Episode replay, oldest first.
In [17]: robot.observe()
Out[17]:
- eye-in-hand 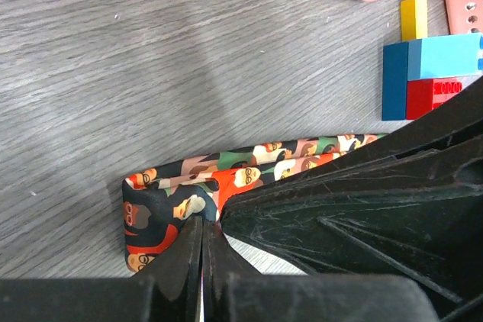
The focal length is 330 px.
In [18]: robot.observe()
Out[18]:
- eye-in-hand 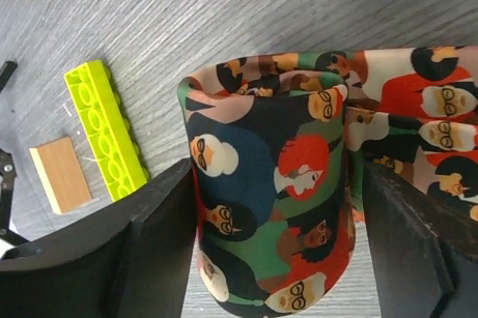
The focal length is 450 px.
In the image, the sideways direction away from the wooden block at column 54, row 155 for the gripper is right.
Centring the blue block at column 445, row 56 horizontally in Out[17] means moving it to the left.
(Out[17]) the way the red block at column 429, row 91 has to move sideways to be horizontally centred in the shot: left.
